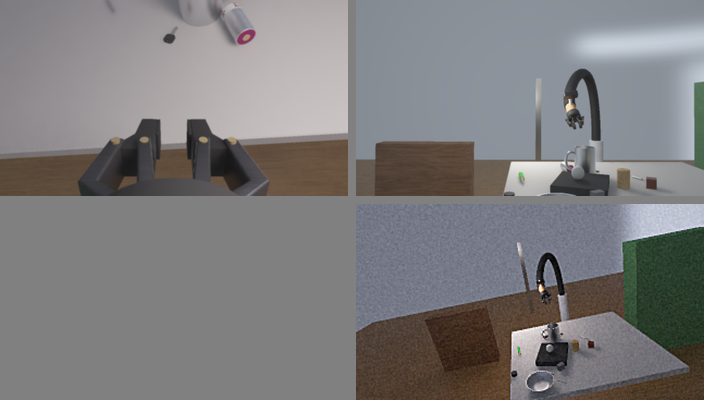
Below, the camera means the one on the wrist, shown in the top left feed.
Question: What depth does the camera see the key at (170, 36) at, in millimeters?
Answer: 389

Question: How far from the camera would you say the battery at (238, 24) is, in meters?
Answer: 0.340

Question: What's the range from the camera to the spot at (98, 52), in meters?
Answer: 0.403

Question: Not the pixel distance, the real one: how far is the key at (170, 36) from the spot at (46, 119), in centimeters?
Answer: 23.8

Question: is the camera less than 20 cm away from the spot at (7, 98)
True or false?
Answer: False

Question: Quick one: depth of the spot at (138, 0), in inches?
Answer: 17.8

